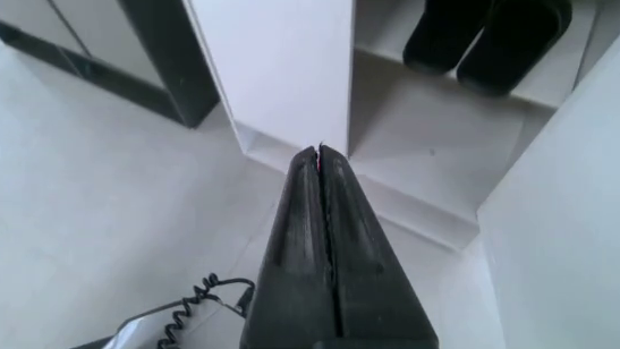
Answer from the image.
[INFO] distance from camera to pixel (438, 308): 81 centimetres
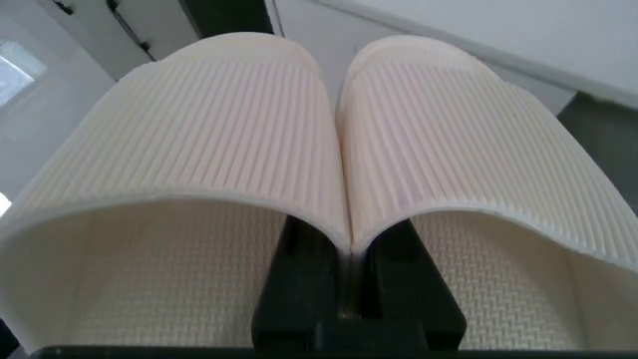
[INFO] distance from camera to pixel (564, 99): 25 centimetres
